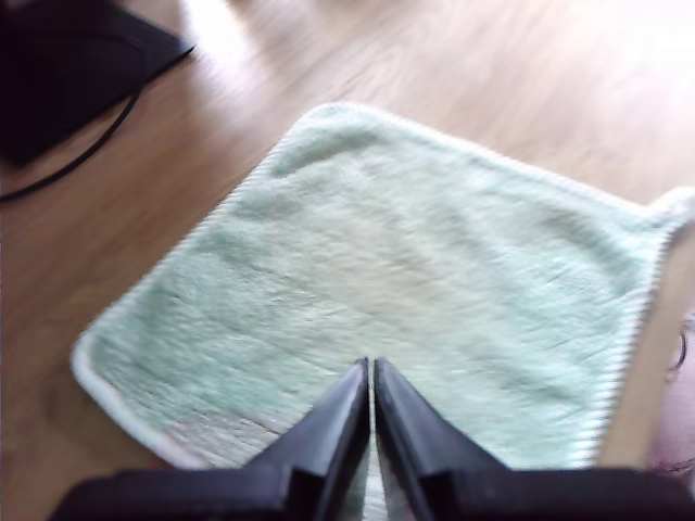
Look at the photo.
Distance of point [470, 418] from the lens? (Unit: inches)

It's 10.1 inches away.

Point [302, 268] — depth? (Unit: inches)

It's about 12.3 inches away.

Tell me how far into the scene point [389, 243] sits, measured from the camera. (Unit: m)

Looks like 0.320 metres.

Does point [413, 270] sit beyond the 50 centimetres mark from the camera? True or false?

False

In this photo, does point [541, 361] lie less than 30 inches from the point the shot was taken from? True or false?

True

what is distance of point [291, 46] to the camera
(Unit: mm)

That's 451 millimetres.

